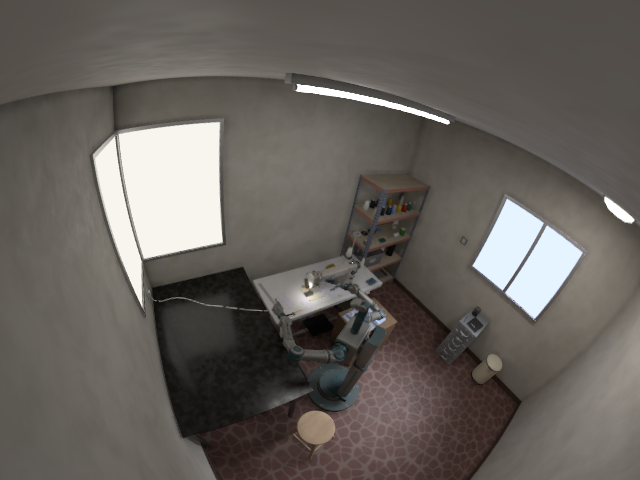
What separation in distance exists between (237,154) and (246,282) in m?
1.192

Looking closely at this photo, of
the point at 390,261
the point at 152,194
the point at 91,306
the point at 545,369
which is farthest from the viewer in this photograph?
the point at 390,261

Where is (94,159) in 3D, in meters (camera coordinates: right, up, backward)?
(-1.068, 0.381, -0.799)

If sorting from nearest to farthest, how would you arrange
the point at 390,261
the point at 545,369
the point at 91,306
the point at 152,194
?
the point at 91,306 < the point at 152,194 < the point at 545,369 < the point at 390,261

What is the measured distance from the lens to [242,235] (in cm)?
231.7

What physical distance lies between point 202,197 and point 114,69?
5.462 feet

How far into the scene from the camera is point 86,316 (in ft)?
1.855

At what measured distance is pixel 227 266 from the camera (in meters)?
2.418

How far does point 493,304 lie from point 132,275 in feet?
11.479

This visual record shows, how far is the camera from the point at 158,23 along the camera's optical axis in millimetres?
107

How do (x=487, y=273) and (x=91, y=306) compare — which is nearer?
(x=91, y=306)

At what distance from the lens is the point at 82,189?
2.266 feet

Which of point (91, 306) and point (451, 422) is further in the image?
point (451, 422)

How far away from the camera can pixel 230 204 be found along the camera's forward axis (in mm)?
2067

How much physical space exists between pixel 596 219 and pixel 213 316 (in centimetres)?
355.7

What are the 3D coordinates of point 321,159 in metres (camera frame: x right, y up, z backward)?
(0.014, 0.770, -2.311)

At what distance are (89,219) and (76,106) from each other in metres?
0.491

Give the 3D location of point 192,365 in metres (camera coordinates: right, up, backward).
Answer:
(-0.934, -0.919, -1.509)

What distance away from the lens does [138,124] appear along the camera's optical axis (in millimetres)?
1282

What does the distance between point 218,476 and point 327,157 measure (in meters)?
3.091

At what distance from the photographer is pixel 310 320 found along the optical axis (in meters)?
2.783

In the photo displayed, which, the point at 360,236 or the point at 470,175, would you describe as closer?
the point at 470,175

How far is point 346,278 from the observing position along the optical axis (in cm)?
238.7
